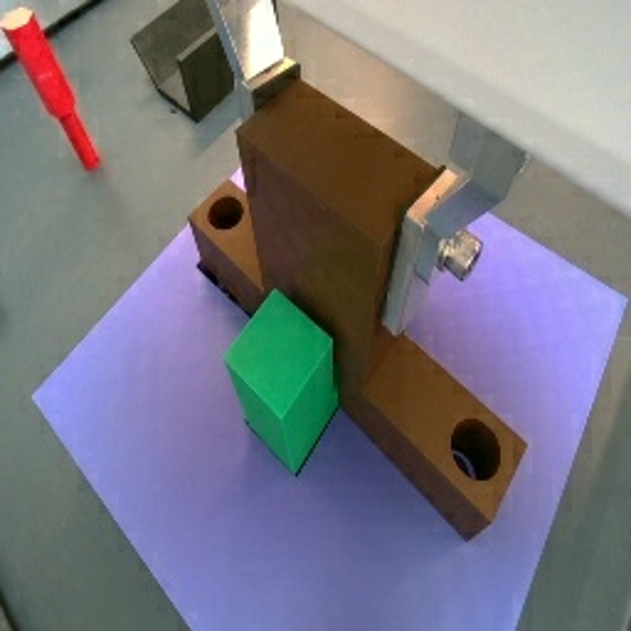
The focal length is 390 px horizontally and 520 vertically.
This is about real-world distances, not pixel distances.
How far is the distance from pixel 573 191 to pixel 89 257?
395mm

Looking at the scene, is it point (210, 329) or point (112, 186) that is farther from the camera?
point (112, 186)

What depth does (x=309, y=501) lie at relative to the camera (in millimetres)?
176

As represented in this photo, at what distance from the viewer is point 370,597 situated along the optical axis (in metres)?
0.159

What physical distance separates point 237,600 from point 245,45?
0.165 metres

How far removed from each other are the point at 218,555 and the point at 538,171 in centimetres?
32.8

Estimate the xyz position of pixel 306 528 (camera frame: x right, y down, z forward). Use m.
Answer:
(-0.001, 0.070, 0.171)

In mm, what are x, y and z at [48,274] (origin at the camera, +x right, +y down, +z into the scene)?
(-208, -26, 306)

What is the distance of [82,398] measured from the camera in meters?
0.201

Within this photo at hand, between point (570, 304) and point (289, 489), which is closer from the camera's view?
point (289, 489)

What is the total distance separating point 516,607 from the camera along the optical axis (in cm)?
15.4

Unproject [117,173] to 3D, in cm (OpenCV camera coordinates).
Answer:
(-17.4, -9.9, 34.9)

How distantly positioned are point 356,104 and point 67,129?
257 mm

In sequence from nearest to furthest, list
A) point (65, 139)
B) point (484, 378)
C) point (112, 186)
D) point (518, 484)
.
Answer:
1. point (518, 484)
2. point (484, 378)
3. point (112, 186)
4. point (65, 139)

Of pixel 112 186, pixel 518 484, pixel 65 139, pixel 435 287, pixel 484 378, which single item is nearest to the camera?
pixel 518 484

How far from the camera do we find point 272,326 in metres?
0.150

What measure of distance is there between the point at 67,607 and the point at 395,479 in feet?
0.616

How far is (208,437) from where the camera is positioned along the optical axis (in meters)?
0.190

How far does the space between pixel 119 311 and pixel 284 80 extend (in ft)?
0.461

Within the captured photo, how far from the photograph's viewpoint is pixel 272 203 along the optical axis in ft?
0.483

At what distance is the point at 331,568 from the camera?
16.4 centimetres

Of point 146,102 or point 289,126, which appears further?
point 146,102

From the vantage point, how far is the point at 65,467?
24.3 centimetres
